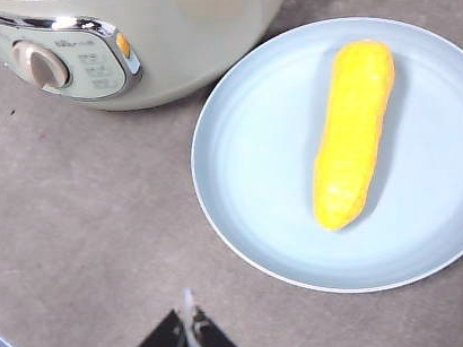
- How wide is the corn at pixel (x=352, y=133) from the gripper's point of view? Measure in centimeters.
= 3.5
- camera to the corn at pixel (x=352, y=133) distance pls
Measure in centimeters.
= 31.9
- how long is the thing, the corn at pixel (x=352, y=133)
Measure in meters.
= 0.128
